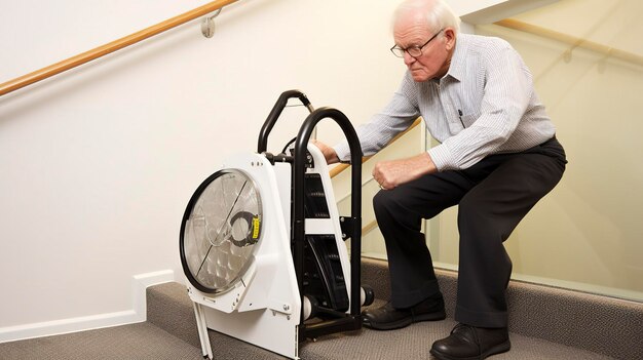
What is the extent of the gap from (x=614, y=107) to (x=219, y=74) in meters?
1.80

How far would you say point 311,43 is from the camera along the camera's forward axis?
8.96 ft

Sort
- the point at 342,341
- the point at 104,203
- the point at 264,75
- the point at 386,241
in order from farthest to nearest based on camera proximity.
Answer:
1. the point at 264,75
2. the point at 104,203
3. the point at 386,241
4. the point at 342,341

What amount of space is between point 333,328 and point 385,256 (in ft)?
3.08

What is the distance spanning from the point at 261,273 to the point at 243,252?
8 centimetres

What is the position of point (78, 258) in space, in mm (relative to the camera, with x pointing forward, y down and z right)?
(2057, 314, -964)

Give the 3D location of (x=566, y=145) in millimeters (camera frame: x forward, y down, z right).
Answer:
(2520, -170, 1191)

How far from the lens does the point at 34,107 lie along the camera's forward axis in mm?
1975

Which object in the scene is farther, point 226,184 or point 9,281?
point 9,281

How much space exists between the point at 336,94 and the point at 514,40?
3.31 feet

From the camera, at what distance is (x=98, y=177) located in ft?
6.86

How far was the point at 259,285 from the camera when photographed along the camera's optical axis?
145 cm

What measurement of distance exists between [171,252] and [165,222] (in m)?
0.14

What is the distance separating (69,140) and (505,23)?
2.28 meters

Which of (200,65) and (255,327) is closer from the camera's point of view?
(255,327)

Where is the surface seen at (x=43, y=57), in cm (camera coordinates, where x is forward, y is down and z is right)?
(199, -47, -107)

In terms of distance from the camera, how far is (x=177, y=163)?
229 centimetres

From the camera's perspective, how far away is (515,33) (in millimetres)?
2811

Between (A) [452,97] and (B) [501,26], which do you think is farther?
(B) [501,26]

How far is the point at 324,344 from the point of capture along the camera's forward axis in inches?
57.7

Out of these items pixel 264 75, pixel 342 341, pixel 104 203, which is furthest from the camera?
pixel 264 75

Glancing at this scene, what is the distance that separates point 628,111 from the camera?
226 cm

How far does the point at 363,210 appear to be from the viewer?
2.54m
